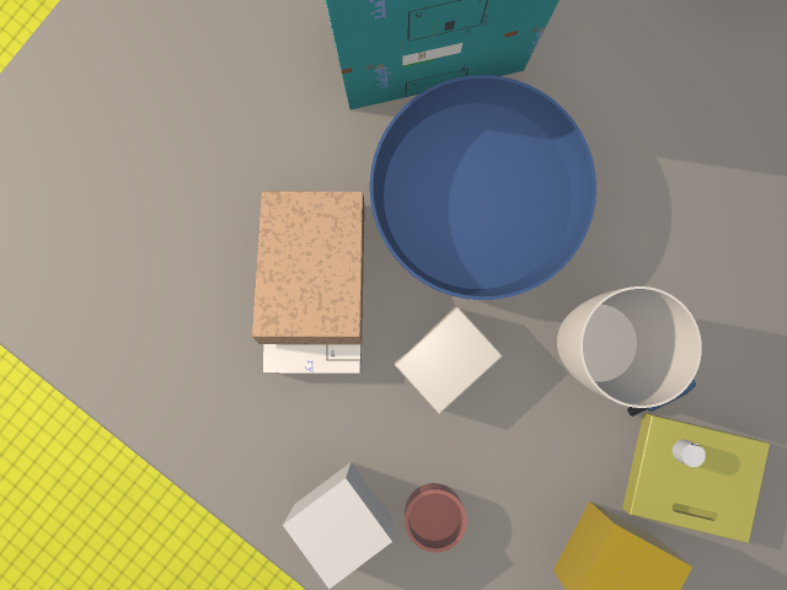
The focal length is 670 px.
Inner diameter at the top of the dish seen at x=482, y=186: 0.120m
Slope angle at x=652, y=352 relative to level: 83 deg
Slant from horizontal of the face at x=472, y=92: 76 deg
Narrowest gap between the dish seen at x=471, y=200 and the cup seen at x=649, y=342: 0.021m
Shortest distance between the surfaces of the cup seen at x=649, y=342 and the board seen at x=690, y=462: 0.024m
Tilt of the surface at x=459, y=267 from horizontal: 0 deg
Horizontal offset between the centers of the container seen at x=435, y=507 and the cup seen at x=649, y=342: 0.135m
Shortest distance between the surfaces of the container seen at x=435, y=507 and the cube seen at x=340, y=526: 0.007m
